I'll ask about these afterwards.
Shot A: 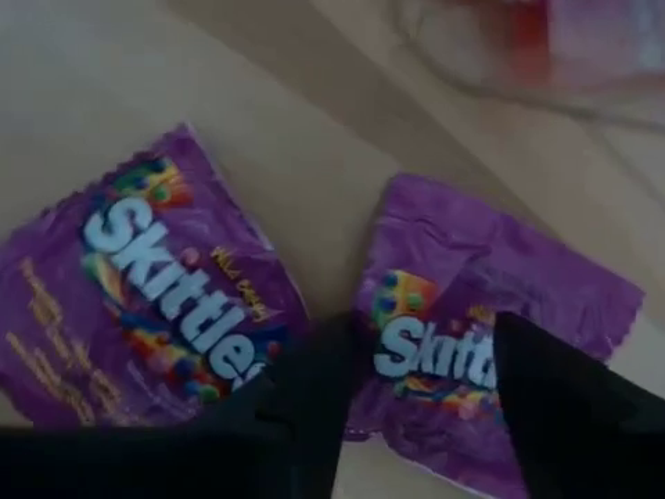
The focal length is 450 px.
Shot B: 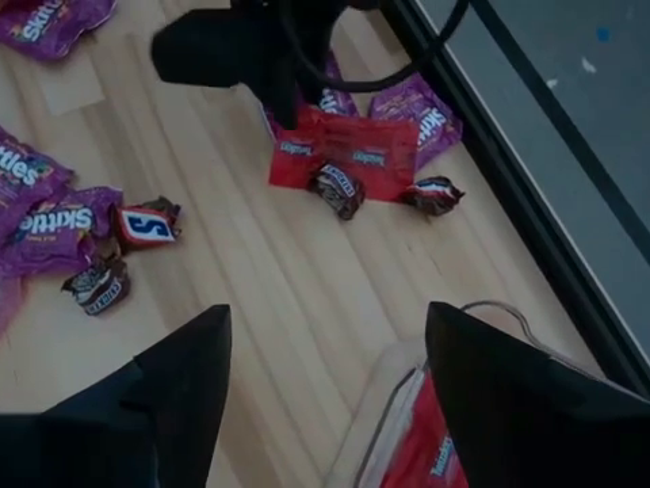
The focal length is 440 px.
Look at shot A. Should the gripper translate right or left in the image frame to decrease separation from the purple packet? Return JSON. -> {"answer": "left"}
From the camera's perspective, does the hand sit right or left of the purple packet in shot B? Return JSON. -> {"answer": "right"}
